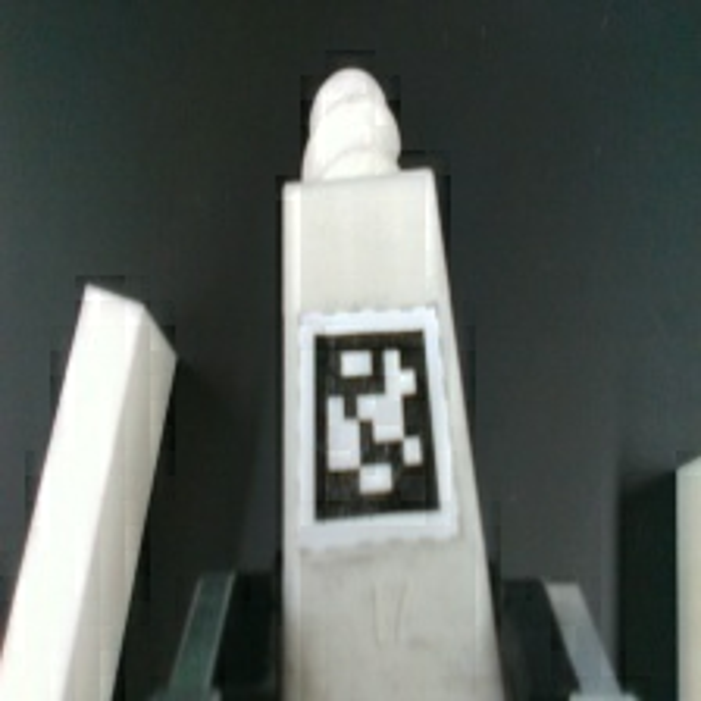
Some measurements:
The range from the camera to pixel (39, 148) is 0.204 m.
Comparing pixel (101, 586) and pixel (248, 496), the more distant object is pixel (248, 496).
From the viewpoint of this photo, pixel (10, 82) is 0.210 m away.
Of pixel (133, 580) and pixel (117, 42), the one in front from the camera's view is pixel (133, 580).
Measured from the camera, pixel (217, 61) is 0.211 m away.
